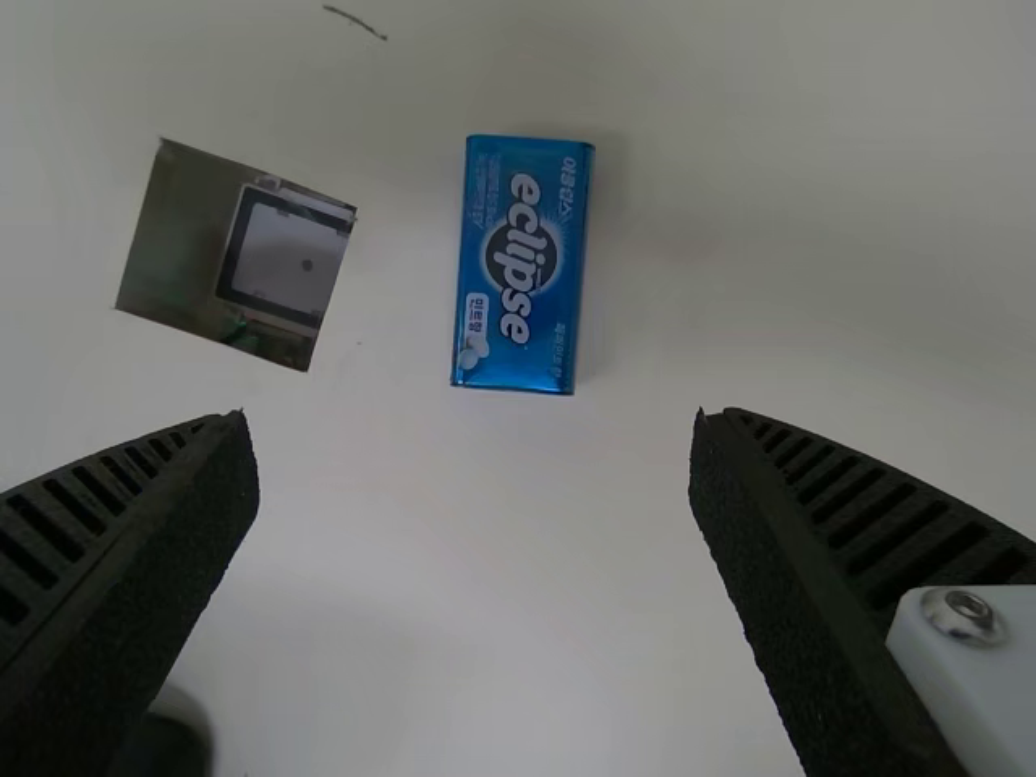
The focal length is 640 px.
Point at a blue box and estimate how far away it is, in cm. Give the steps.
Location: (526, 185)
Opposite edges: (512, 388), (531, 139)
Apparent size = √((531 - 512)² + (388 - 139)²) = 250 px
Physical size ≈ 7.4 cm
Depth = focal length · physical size / apparent size = 640 · 7.4 / 250 = 18.9 cm
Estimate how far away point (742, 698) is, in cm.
23.3
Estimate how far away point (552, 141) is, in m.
0.189
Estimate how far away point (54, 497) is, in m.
0.083
